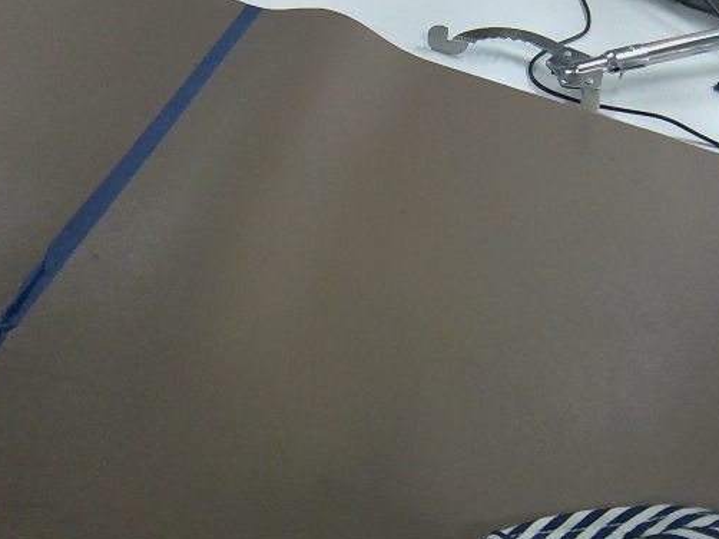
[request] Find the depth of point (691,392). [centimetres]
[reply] About 26.7 centimetres.
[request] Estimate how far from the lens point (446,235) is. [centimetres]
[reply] About 30.0 centimetres.
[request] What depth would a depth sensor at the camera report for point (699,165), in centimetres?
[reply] About 35.4 centimetres.
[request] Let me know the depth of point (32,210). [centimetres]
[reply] About 28.0 centimetres.
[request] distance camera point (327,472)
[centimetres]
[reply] About 22.9 centimetres.
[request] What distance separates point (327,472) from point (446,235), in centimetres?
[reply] About 12.1 centimetres.
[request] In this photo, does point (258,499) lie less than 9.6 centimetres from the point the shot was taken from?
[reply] No.
